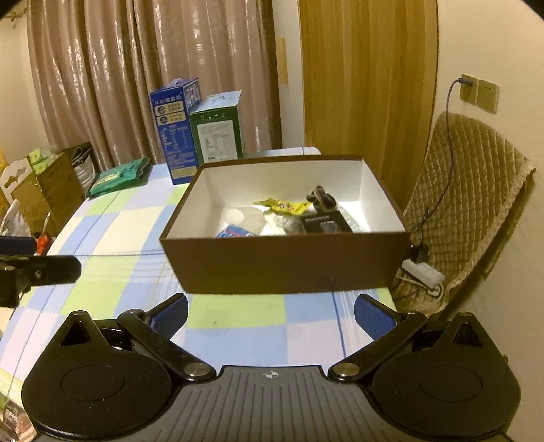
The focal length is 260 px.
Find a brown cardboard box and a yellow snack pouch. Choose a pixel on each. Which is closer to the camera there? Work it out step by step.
Brown cardboard box: pixel (310, 263), depth ≈ 33.5 cm
Yellow snack pouch: pixel (280, 206), depth ≈ 49.3 cm
Compare the depths: 33.5 < 49.3
Closer to the camera: brown cardboard box
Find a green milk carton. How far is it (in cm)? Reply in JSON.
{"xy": [214, 120], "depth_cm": 58.4}
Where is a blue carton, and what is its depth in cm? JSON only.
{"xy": [172, 103], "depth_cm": 54.2}
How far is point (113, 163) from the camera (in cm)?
153.4
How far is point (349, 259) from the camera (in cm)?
32.7
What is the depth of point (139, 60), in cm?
111.8
